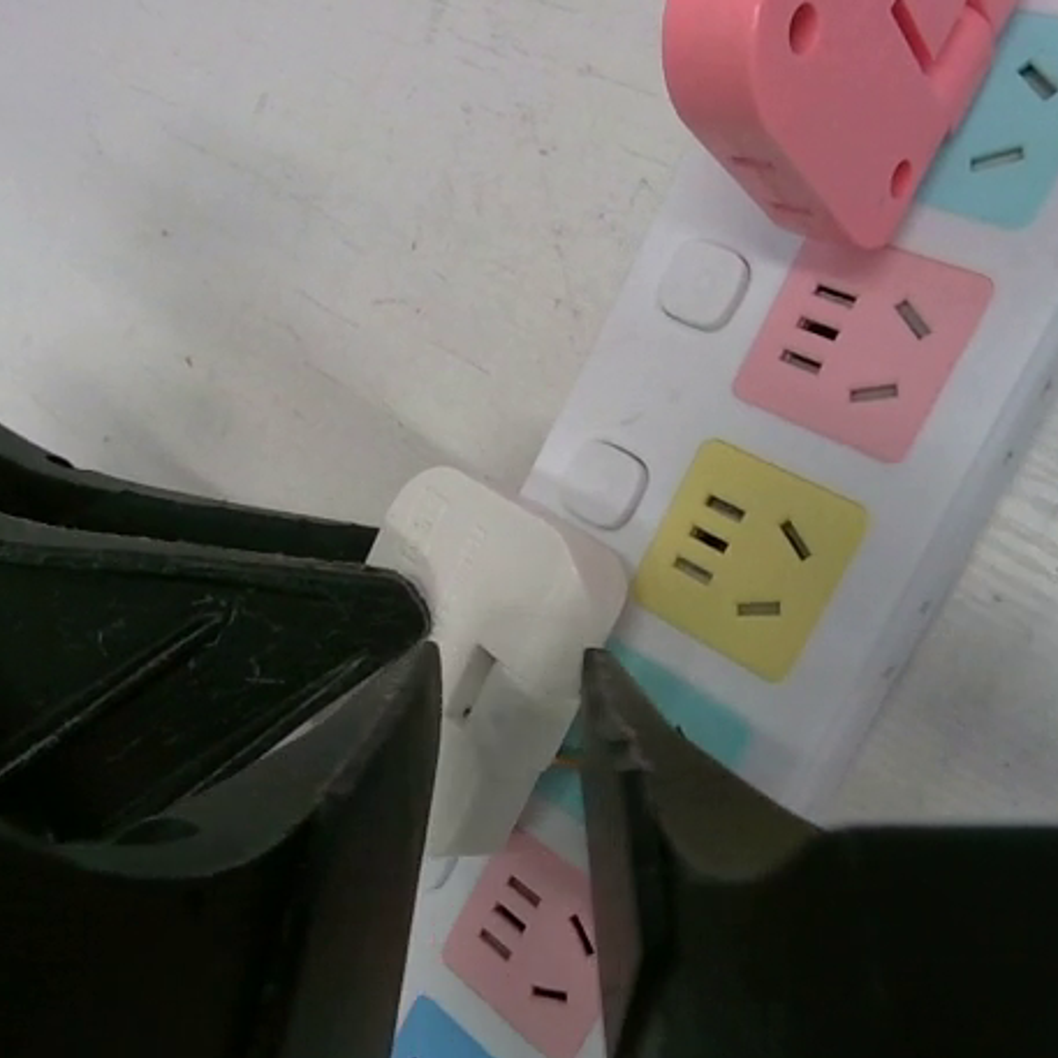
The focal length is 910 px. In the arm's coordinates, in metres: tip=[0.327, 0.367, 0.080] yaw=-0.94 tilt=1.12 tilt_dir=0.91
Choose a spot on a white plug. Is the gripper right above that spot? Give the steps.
White plug: pixel (524, 591)
Where the gripper would land: (522, 671)
Gap right in the picture ≈ 0.000 m
Gap up in the picture ≈ 0.014 m
Picture right, in the arm's axes = (cos(yaw), sin(yaw)) = (cos(-0.94), sin(-0.94)) = (0.590, -0.808)
Picture up, in the arm's axes = (-sin(yaw), cos(yaw)) = (0.808, 0.590)
Move = gap right × picture right + gap up × picture up = 0.000 × (0.590, -0.808) + 0.014 × (0.808, 0.590) = (0.011, 0.008) m
Target = tip + move = (0.327, 0.367) + (0.011, 0.008) = (0.338, 0.375) m
Length of the move = √(0.011² + 0.008²) = 0.014 m
Lined up (within 0.02 m)? 0.014 < 0.02, so yes
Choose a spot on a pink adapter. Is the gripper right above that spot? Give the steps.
Pink adapter: pixel (827, 103)
Where the gripper would land: (522, 671)
Gap right in the picture ≈ 0.056 m
Gap up in the picture ≈ 0.082 m
Picture right, in the arm's axes = (cos(yaw), sin(yaw)) = (cos(-0.94), sin(-0.94)) = (0.590, -0.808)
Picture up, in the arm's axes = (-sin(yaw), cos(yaw)) = (0.808, 0.590)
Move = gap right × picture right + gap up × picture up = 0.056 × (0.590, -0.808) + 0.082 × (0.808, 0.590) = (0.099, 0.003) m
Target = tip + move = (0.327, 0.367) + (0.099, 0.003) = (0.426, 0.370) m
Length of the move = √(0.099² + 0.003²) = 0.099 m
Lined up (within 0.02 m)? 0.099 ≥ 0.02, so no
